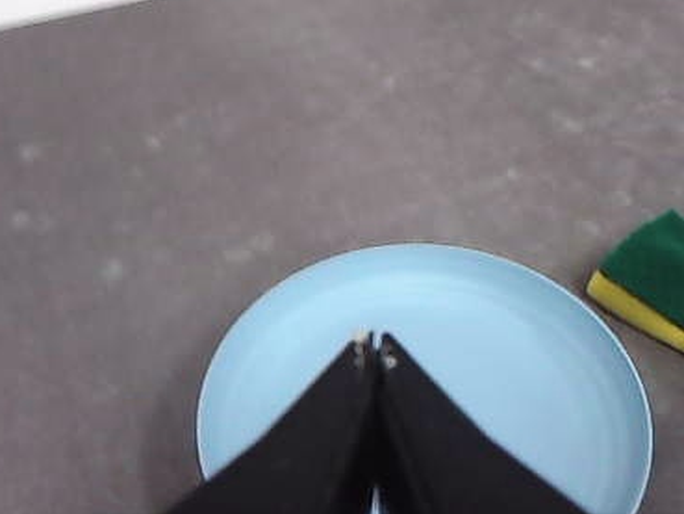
Prompt: depth check: the surface at column 471, row 108 beyond the surface at column 215, row 464? Yes or no?
Response: Yes.

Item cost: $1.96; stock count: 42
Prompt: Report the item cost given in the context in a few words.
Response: $1.96

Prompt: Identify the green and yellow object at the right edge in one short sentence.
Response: It is a kitchen sponge.

Prompt: How much more distant than the surface at column 558, row 403 is the surface at column 160, row 195? Answer in cm. Roughly is fine.
Response: 14 cm.

Prompt: Could you estimate how much farther the surface at column 482, row 242 is from the camera than the plate at column 506, row 368? Answer in cm. Roughly is fine.
Response: 8 cm.

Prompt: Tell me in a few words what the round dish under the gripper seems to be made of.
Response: Probably plastic

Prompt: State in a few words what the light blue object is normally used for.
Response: Serving or holding food

